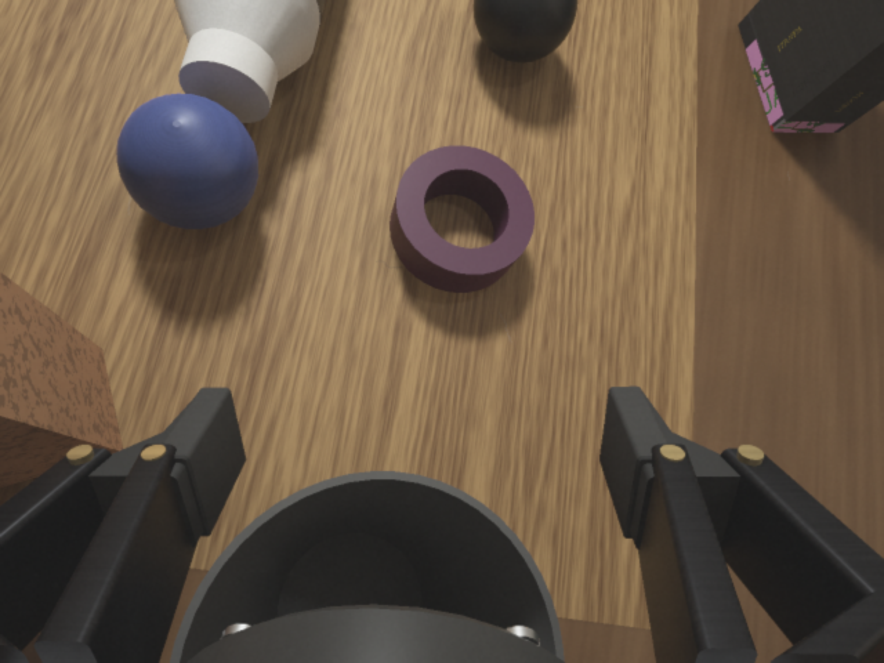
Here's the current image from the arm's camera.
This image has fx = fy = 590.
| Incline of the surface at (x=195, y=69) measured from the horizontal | 89° |
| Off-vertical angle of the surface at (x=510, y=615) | 10° |
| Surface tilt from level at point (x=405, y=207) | 1° |
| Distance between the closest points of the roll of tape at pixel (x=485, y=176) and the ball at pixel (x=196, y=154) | 0.047 m |
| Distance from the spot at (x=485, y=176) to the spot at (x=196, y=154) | 0.100 m |
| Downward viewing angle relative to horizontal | 69° |
